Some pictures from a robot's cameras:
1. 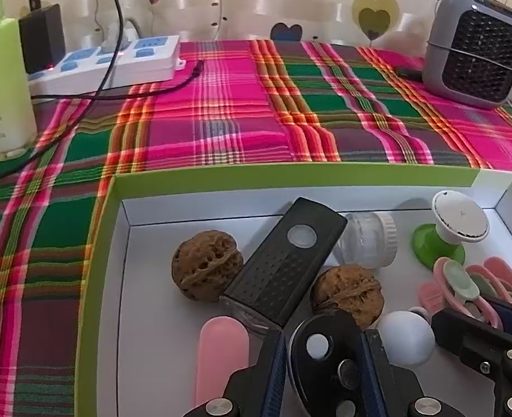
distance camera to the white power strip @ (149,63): 296 mm
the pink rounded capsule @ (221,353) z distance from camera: 107 mm
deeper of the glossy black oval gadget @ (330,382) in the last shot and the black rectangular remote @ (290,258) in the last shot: the black rectangular remote
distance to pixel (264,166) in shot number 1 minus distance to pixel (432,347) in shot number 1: 47 mm
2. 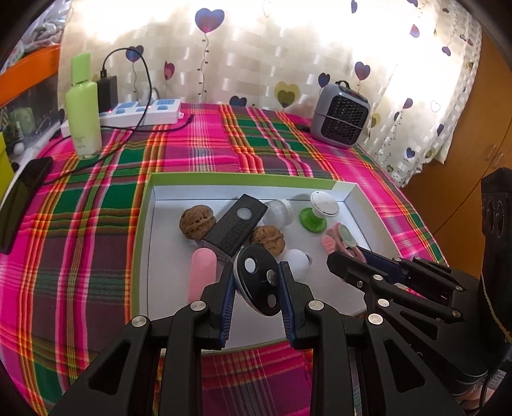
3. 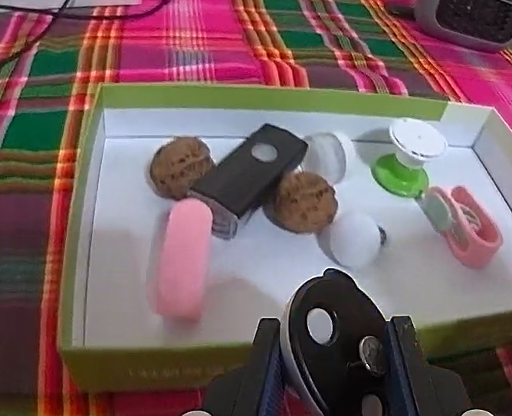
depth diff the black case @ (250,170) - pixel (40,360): 53 mm
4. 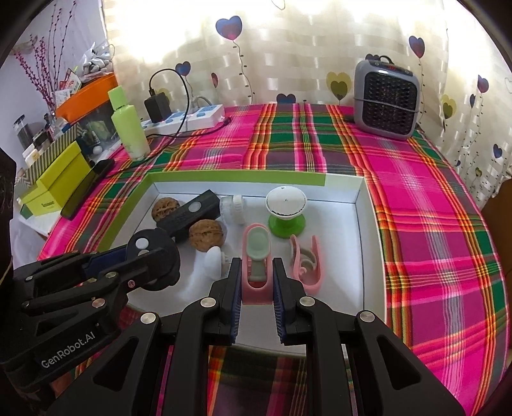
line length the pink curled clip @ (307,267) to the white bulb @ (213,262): 68 mm
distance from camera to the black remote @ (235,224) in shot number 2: 158 mm
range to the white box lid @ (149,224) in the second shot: 156 mm
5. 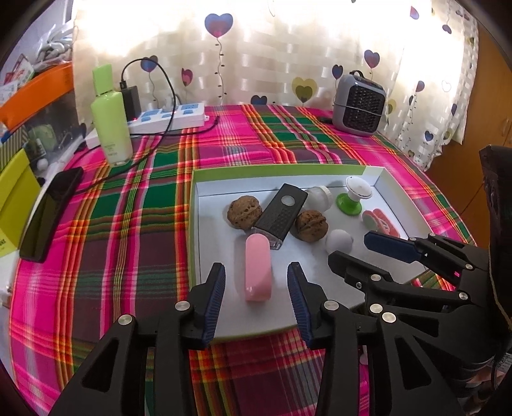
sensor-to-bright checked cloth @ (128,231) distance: 166 mm
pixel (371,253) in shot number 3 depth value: 203 mm
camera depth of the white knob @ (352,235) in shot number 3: 202 mm
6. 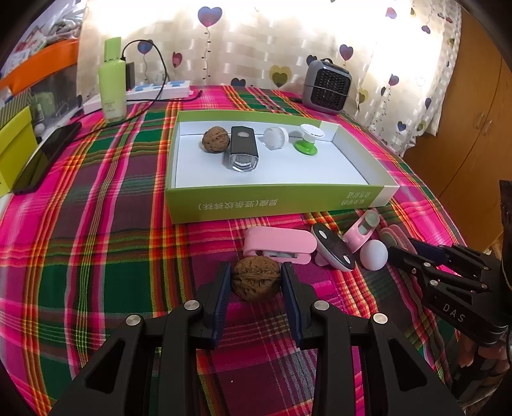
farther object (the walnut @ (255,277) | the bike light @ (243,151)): the bike light
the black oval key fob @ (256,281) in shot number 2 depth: 105 mm
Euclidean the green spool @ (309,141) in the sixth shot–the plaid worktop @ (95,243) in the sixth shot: 258 mm
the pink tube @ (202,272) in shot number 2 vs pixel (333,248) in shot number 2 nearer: the pink tube @ (202,272) in shot number 2
